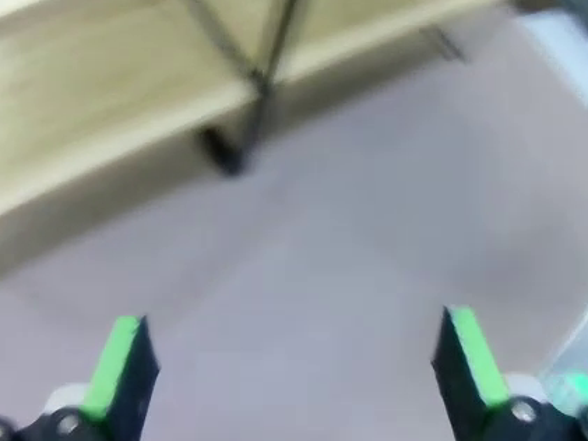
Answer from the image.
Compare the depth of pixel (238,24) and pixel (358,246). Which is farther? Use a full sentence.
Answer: Depth comparison of pixel (238,24) and pixel (358,246): the farther is pixel (358,246).
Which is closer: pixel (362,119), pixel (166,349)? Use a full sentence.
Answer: Weighing pixel (362,119) against pixel (166,349) for camera distance, the nearer is pixel (166,349).
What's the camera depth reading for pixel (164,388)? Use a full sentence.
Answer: The distance between the camera and pixel (164,388) comes out to 47.2cm.
